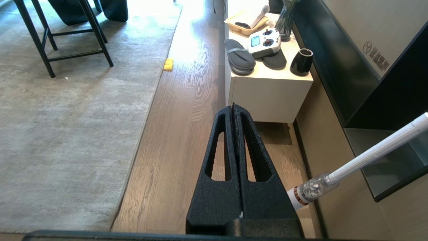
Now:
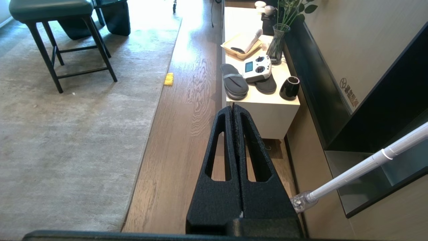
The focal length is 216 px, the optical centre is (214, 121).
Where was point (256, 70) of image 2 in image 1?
[264, 44]
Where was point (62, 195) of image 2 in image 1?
[49, 183]
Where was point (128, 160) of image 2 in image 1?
[123, 146]
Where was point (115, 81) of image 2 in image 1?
[111, 65]
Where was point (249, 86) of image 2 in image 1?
[256, 61]
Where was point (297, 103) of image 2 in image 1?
[310, 79]
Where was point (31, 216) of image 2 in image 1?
[14, 205]
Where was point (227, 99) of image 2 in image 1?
[232, 75]
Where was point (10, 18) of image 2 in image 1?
[3, 2]
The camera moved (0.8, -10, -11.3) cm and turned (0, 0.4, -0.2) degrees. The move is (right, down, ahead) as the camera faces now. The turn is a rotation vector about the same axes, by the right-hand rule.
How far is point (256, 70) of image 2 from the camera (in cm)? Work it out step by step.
Match in image 1: (264, 44)
Lens distortion: small
With the camera's turn undone = (264, 44) rotated by (0, -0.4, 0.2) degrees = (263, 44)
Disparity in y = 44 - 70 = -26 px
Pixels from centre = 44 - 121 = -77 px
Depth = (focal length × move down - pixels from centre × move ahead) / disparity = (216 × (-10) - (-77) × (-11.3)) / (-26) = (-2160 - 870.1) / (-26) = -3030.1 / (-26) = 116.5 cm
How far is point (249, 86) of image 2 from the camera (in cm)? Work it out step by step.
Match in image 1: (256, 61)
Lens distortion: small
With the camera's turn undone = (256, 61) rotated by (0, -0.4, 0.2) degrees = (255, 61)
Disparity in y = 61 - 86 = -25 px
Pixels from centre = 61 - 121 = -60 px
Depth = (focal length × move down - pixels from centre × move ahead) / disparity = (216 × (-10) - (-60) × (-11.3)) / (-25) = (-2160 - 678) / (-25) = -2838 / (-25) = 113.5 cm
